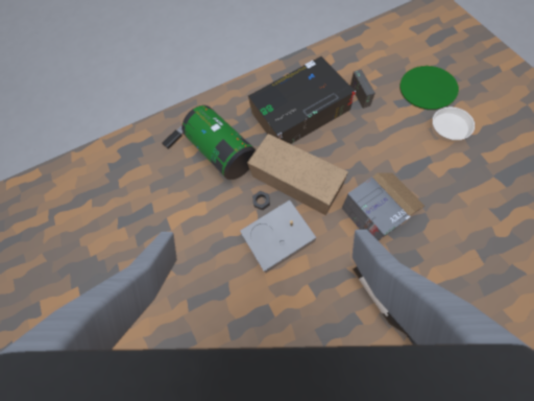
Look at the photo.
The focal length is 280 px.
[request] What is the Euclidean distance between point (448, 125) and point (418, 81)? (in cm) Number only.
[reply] 10.0
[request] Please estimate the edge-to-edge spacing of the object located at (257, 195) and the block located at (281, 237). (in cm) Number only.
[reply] 1.7
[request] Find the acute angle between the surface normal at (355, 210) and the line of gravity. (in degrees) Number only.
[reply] 89
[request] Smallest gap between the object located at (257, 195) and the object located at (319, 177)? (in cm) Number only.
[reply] 1.7
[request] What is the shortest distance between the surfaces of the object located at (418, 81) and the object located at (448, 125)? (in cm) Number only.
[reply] 1.0
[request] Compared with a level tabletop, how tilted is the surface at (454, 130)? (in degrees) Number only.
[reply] 0
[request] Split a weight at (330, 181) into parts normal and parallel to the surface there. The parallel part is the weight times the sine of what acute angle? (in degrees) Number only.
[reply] 0
